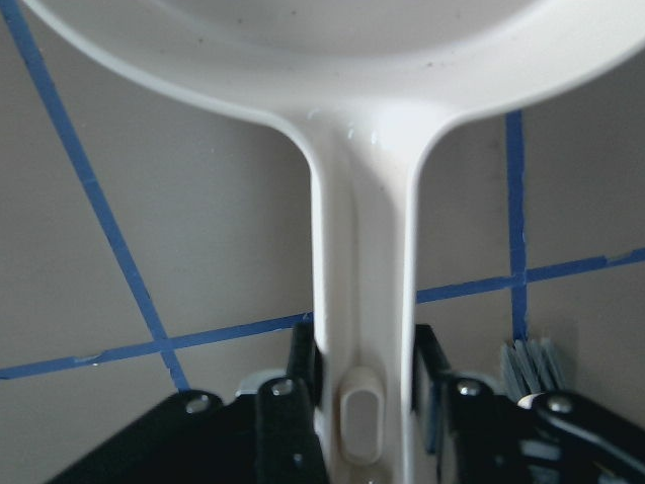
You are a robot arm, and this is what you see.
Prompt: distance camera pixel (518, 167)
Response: approximately 26.4 centimeters

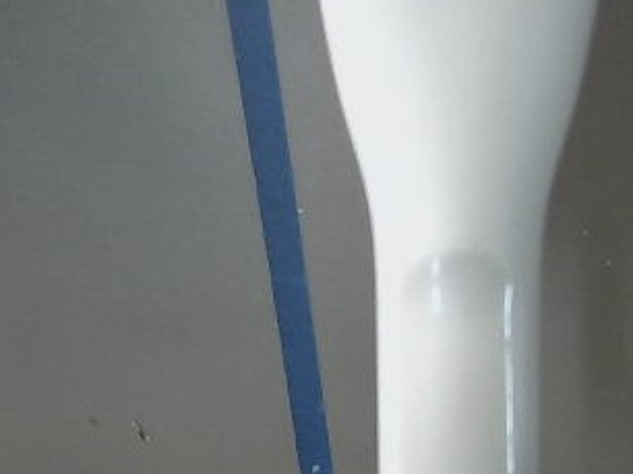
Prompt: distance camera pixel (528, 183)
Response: approximately 12.6 centimeters

